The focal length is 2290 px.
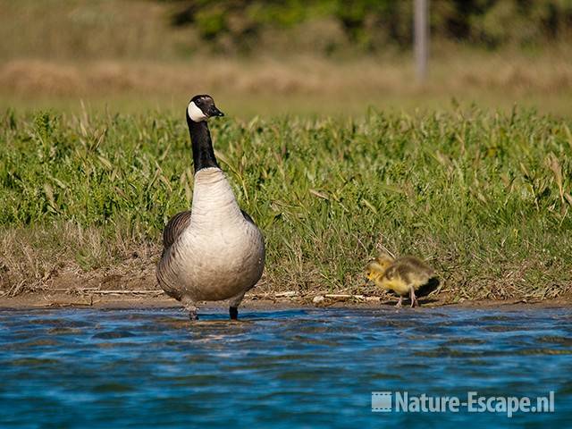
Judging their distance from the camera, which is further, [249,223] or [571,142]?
[571,142]

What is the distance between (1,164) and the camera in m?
23.5

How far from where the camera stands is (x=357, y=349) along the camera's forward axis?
49.2 ft

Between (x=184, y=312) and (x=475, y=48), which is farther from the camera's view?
(x=475, y=48)

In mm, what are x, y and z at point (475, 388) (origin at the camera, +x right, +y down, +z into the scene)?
(1077, 986, 12992)

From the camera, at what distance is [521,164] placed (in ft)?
69.7

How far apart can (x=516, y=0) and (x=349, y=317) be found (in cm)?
6206

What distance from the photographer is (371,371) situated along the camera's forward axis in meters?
13.8

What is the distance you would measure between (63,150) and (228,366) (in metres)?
11.1

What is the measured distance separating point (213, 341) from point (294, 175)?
7.56 m

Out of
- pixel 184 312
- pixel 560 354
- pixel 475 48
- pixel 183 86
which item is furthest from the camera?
pixel 475 48

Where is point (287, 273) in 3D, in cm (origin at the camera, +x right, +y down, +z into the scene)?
(1, 49, 1873)

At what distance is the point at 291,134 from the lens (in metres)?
27.7

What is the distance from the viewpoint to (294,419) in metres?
12.0

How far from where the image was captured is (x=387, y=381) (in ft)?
43.9

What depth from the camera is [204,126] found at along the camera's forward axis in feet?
55.8

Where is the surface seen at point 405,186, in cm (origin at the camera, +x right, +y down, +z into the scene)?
(110, -26, 2108)

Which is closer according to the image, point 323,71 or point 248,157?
point 248,157

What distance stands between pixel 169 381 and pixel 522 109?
711 inches

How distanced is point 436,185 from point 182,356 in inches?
299

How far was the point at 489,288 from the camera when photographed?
710 inches

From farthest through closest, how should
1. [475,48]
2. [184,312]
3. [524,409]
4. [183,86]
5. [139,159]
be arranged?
[475,48]
[183,86]
[139,159]
[184,312]
[524,409]

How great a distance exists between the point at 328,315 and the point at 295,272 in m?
1.56
